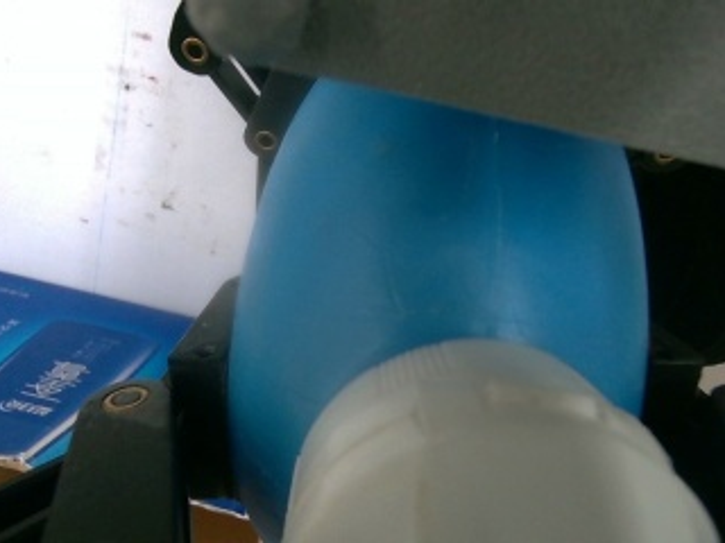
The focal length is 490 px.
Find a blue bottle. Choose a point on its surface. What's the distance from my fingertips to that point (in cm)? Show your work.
Where the fingertips would meet: at (400, 304), depth ~ 11.4 cm
Blue bottle: at (449, 229), depth ~ 7.2 cm
Forward = object depth - fingertip depth = 7.2 - 11.4 = -4.2 cm
Right of the fingertips ~ 0.4 cm
Down from the fingertips ~ -1.4 cm
Distance = sqrt(forward**2 + right**2 + down**2) = sqrt((-4.2)**2 + 0.4**2 + (-1.4)**2) = 4.4 cm
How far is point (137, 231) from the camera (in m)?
0.334
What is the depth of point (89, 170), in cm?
32.1
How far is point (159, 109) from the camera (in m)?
0.309
